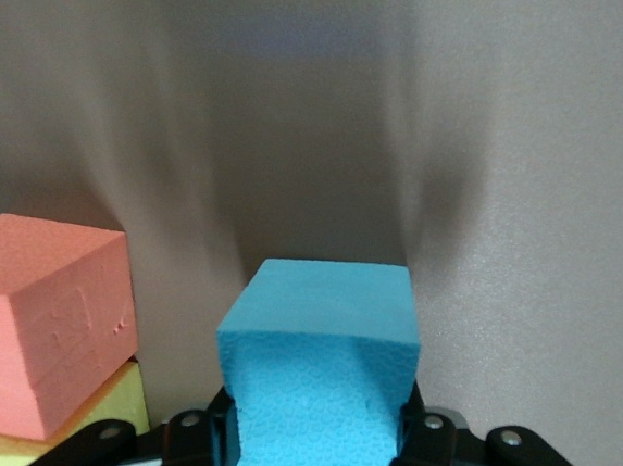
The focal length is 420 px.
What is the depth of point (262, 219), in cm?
17.4
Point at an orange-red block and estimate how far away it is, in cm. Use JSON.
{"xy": [60, 316], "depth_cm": 15.3}
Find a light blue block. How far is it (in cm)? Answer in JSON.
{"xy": [321, 377], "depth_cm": 12.2}
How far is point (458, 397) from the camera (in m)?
0.19
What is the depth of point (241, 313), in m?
0.13
